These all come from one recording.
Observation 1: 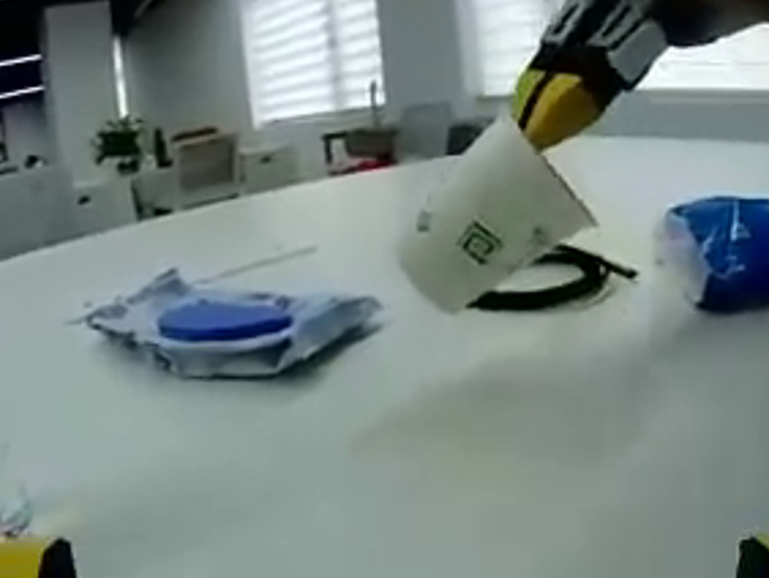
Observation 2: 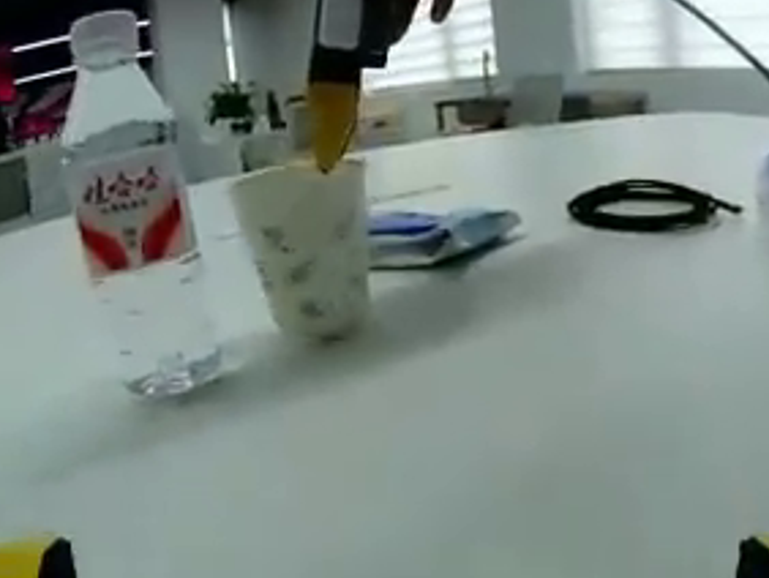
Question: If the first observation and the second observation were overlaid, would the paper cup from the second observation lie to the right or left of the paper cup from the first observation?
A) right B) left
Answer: B

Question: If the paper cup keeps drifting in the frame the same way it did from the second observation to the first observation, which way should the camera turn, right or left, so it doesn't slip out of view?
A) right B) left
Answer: A

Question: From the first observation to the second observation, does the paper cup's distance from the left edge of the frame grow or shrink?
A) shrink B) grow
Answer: A

